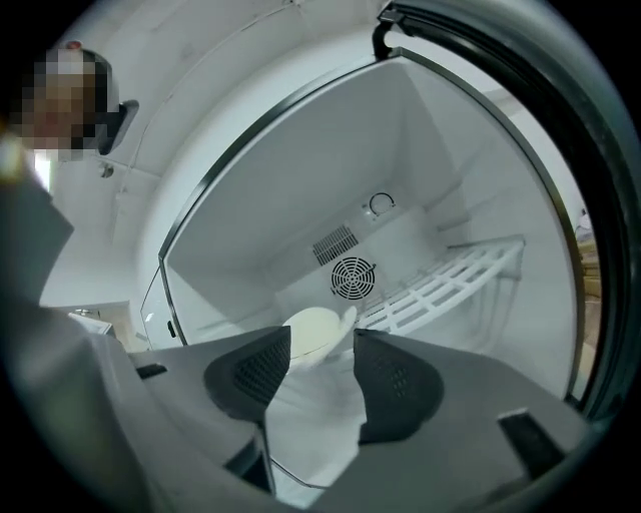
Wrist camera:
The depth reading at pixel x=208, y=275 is 20 cm.
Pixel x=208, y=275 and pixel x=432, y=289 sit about 29 cm from each other.
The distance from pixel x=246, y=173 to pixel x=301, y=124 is 7 cm.
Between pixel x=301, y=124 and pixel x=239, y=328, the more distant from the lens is pixel x=239, y=328.
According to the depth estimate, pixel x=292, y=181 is 16 cm from the camera.
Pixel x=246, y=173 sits 12 cm from the camera.
